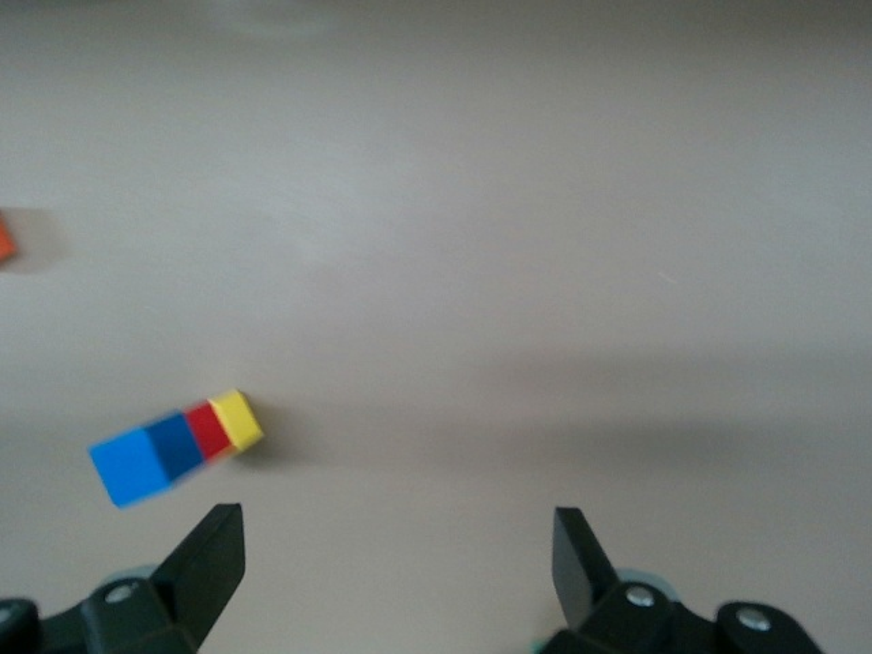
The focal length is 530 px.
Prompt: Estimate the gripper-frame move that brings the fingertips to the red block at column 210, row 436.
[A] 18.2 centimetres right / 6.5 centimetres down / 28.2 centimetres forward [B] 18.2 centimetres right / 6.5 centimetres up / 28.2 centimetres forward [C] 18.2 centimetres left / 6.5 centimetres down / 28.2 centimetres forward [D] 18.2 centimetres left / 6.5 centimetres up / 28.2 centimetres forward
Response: [C] 18.2 centimetres left / 6.5 centimetres down / 28.2 centimetres forward

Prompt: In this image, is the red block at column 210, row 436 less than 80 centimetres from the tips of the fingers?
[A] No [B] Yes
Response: [B] Yes

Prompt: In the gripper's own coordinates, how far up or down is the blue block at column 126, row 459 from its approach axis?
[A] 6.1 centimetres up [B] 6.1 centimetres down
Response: [B] 6.1 centimetres down

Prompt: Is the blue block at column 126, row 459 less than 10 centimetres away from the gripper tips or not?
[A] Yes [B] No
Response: [B] No

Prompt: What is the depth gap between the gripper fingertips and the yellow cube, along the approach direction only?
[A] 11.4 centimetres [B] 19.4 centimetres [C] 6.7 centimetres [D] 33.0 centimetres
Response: [D] 33.0 centimetres

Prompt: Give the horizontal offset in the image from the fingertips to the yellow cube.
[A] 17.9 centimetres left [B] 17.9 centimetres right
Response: [A] 17.9 centimetres left

